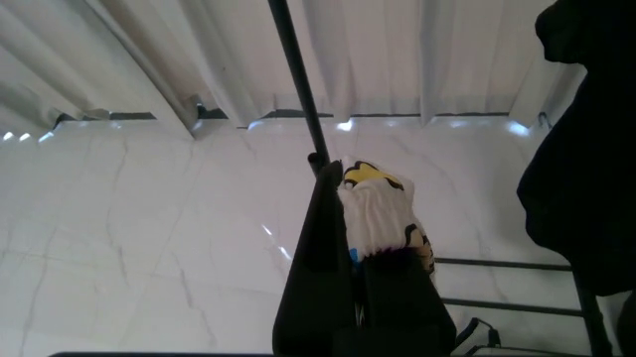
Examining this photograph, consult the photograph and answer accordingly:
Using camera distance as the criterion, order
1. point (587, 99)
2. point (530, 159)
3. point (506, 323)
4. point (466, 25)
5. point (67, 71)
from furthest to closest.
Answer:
point (67, 71) > point (530, 159) > point (466, 25) > point (506, 323) > point (587, 99)

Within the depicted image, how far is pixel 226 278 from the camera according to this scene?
4.406 ft

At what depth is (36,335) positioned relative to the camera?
138.7 centimetres

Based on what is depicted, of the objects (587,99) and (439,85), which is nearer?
(587,99)

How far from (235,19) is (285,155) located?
648 millimetres

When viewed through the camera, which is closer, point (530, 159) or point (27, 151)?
point (530, 159)

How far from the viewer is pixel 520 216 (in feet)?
3.90

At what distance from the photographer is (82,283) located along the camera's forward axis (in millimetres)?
1479

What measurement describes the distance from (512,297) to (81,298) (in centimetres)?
175.2

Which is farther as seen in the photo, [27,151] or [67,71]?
[27,151]

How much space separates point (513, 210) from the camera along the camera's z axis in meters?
1.23

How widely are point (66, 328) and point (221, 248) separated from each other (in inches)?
29.20

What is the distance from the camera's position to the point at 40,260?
5.258ft

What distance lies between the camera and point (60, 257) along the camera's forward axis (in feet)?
5.20

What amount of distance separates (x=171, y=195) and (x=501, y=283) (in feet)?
4.94

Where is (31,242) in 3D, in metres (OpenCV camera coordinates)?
(-1.499, 0.328, 1.674)

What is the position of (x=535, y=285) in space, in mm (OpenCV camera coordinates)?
(733, 354, 1076)

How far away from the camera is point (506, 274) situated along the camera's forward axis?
3.657 feet

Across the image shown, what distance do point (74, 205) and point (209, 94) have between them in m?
0.96

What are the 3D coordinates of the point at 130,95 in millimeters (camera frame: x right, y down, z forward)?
(-1055, -480, 1816)

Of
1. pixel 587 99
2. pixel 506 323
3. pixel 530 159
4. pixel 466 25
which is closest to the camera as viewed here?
pixel 587 99

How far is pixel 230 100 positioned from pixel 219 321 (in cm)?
102.2

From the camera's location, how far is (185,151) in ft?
5.89
